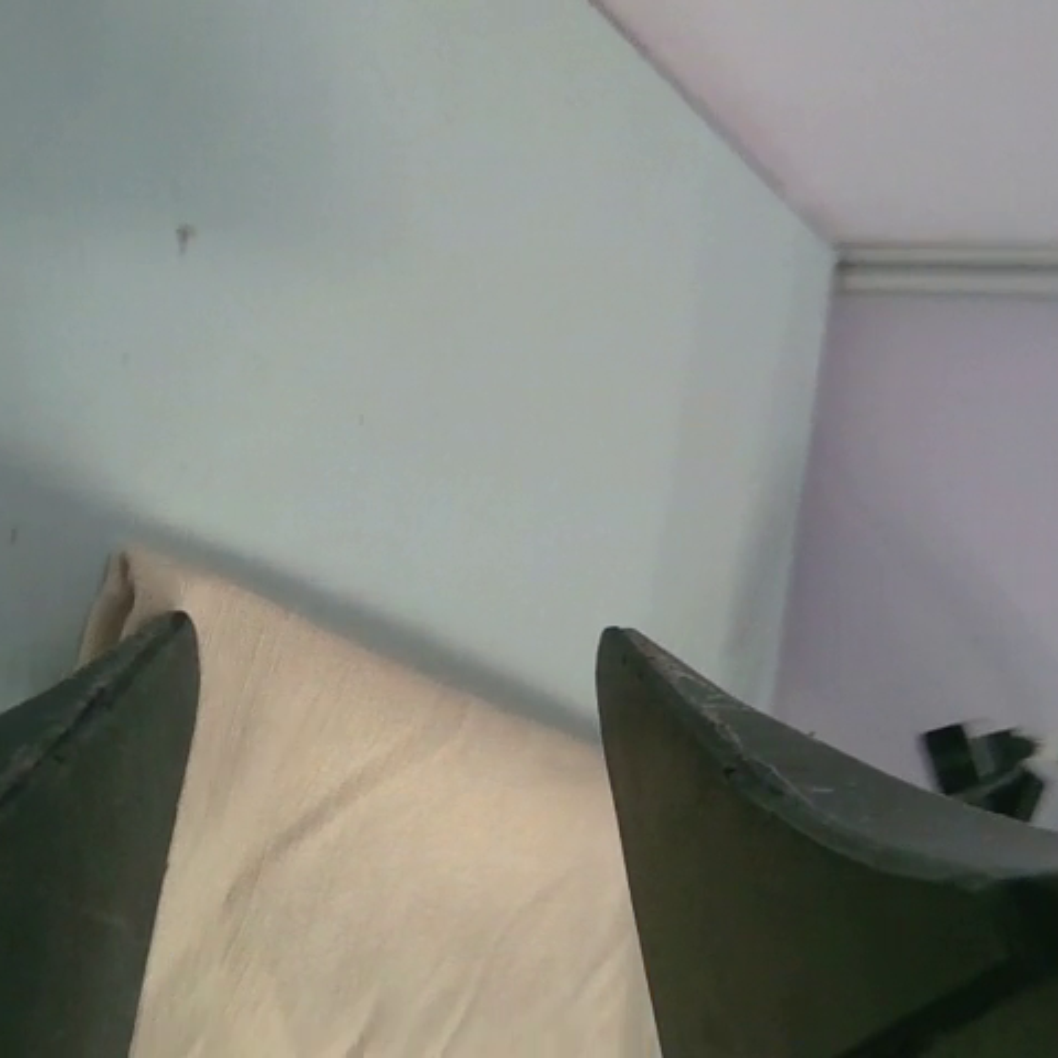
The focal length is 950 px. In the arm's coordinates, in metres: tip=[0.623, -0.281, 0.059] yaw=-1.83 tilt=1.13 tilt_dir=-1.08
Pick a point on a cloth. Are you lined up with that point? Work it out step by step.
Cloth: at (395, 909)
Going straight down, the gripper lands at: (242, 614)
Gap right in the image ≈ 0.054 m
Gap up in the image ≈ -0.090 m
Image right, in the arm's axes = (cos(yaw), sin(yaw)) = (cos(-1.83), sin(-1.83)) = (-0.256, -0.967)
Image up, in the arm's axes = (-sin(yaw), cos(yaw)) = (0.967, -0.256)
Move = gap right · image right + gap up · image up = 0.054 · (-0.256, -0.967) + (-0.090) · (0.967, -0.256) = (-0.101, -0.029) m
New position = tip + move = (0.623, -0.281) + (-0.101, -0.029) = (0.522, -0.310) m
Distance to move = √((-0.101)² + (-0.029)²) = 0.105 m
Lined up (within 0.02 m)? 0.105 ≥ 0.02, so no
